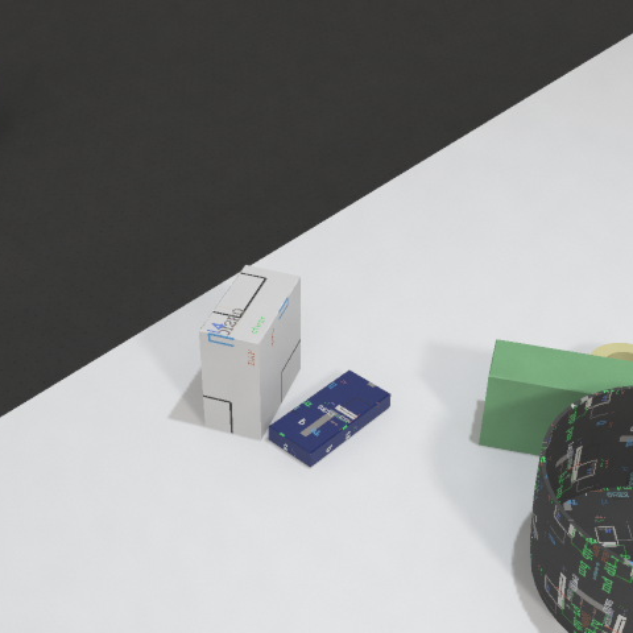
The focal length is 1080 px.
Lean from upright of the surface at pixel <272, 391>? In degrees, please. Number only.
0
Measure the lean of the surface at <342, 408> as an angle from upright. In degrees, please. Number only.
90
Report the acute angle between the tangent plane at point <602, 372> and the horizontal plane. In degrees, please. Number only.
0
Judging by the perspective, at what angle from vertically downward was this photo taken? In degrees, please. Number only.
53
